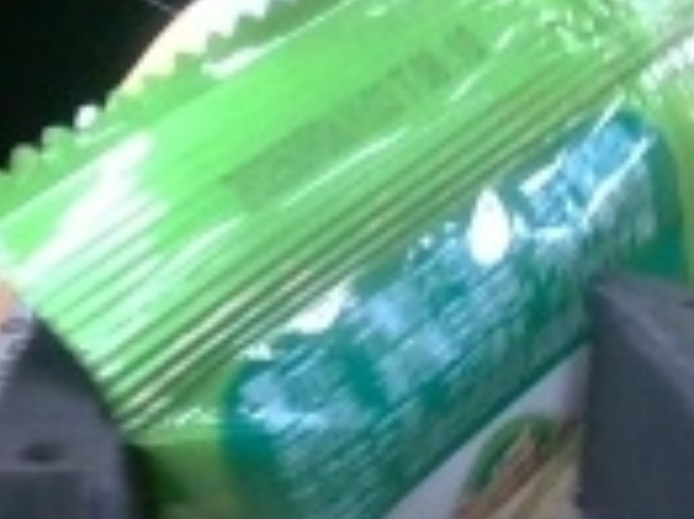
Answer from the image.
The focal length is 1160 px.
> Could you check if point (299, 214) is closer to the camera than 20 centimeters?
Yes
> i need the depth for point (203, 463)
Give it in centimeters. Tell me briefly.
8.0 centimeters or so.
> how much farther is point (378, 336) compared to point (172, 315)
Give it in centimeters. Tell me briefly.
Roughly 2.5 centimeters farther from the camera.
